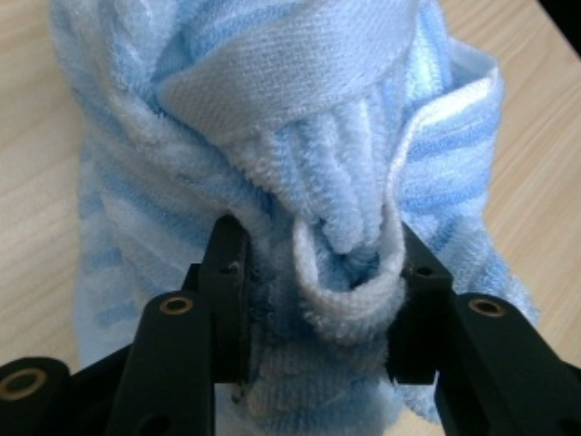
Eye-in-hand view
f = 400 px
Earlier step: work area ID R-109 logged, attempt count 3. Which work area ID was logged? Work area R-109
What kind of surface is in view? It is a light surface with a wood-grain look.
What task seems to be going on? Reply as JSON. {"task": "gripping or handling a towel"}
depth from camera for the towel at (342, 182) 3.0 in
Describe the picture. Black gripper fingers are positioned around a bunched-up blue and white striped towel on a light wood-grain surface.
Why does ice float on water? Ice floats because it is less dense than liquid water.
